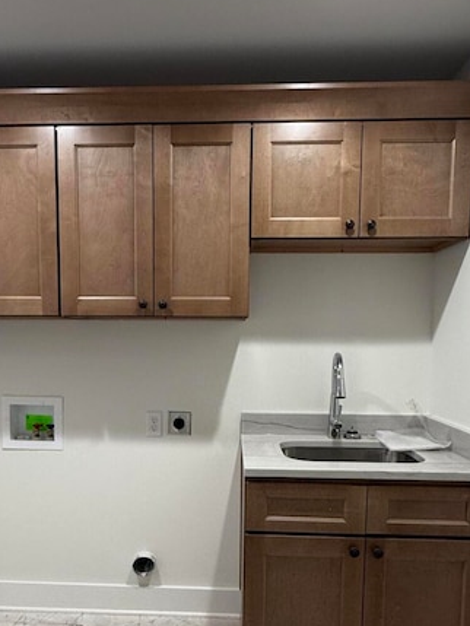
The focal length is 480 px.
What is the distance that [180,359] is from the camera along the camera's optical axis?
2355 mm

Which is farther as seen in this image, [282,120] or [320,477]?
[282,120]

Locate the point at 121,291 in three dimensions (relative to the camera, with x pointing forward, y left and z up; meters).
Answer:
(2.04, 0.48, 0.07)

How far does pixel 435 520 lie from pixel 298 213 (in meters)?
1.28

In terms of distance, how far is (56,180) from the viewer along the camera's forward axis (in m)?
2.06

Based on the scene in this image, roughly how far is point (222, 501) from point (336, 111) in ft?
5.85

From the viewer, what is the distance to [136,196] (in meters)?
2.05

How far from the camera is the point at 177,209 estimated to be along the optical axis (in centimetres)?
206

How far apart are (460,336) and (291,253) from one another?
2.71 ft

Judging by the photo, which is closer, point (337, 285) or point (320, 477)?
point (320, 477)

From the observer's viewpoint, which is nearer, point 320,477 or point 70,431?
point 320,477

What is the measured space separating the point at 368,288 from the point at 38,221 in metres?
1.52

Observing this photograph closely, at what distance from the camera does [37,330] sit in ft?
7.69

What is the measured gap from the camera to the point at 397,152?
2.08 m

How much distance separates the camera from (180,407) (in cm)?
234

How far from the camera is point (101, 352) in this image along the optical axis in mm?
2349

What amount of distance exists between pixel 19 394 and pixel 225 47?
1780 mm

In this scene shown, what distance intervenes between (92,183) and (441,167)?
139 centimetres

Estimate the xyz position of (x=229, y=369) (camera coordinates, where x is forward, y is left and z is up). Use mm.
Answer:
(2361, 35, -301)

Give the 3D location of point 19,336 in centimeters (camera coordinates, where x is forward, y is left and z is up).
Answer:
(234, 107, -13)

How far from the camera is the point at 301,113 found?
2072 millimetres
